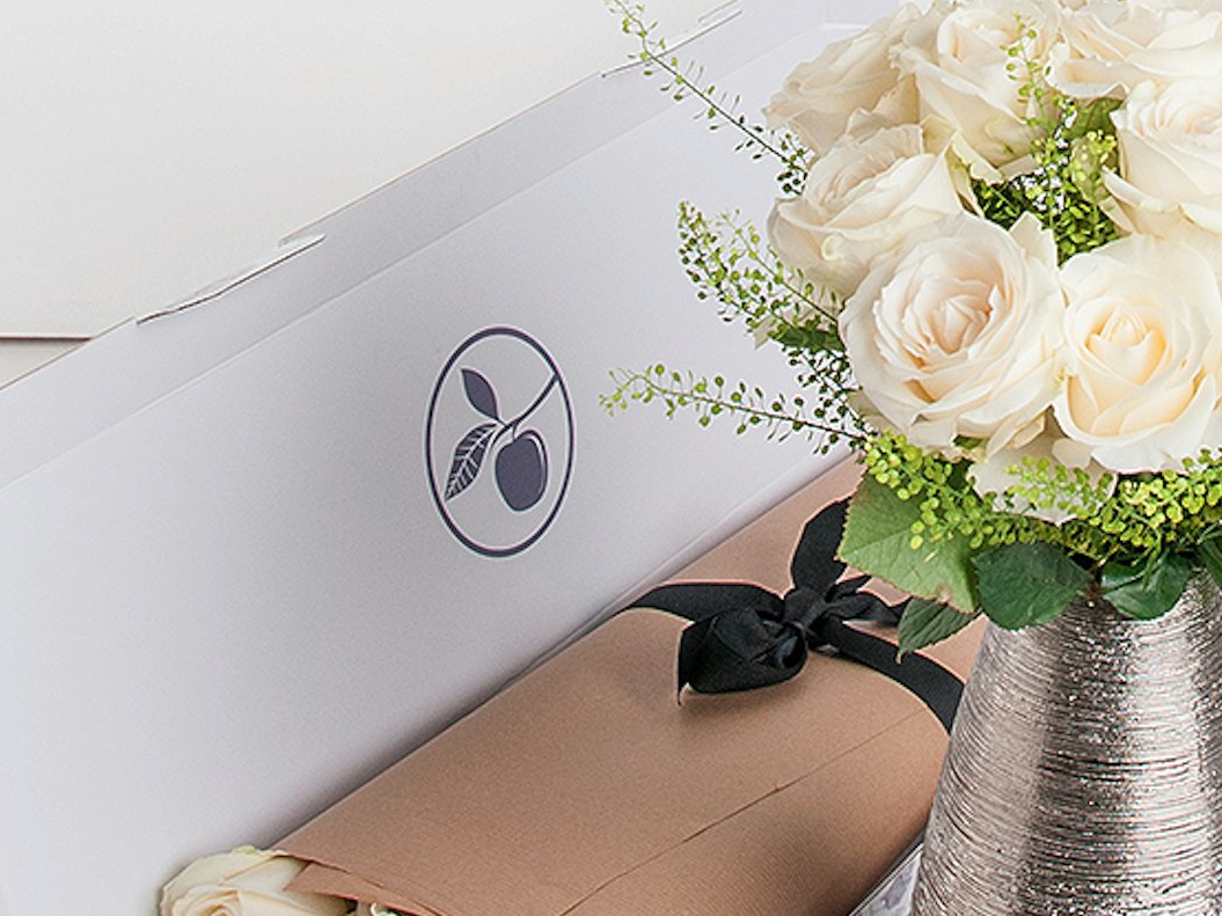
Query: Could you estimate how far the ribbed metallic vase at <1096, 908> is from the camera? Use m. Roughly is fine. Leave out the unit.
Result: 1.2
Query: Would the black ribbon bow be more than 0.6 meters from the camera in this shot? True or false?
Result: True.
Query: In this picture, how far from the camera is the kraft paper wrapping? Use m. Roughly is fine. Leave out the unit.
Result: 1.3
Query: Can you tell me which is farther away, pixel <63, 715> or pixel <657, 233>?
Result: pixel <657, 233>
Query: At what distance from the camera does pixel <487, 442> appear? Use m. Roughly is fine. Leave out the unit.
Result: 1.5
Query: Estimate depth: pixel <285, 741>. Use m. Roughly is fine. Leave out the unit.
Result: 1.4
